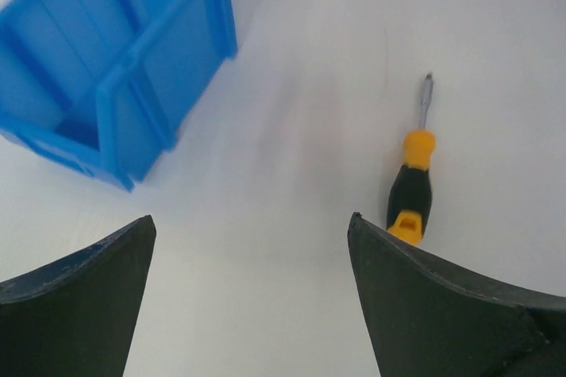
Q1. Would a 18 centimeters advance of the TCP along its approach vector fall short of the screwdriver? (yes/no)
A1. No

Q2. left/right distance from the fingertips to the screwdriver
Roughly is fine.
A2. Right: 12 centimeters

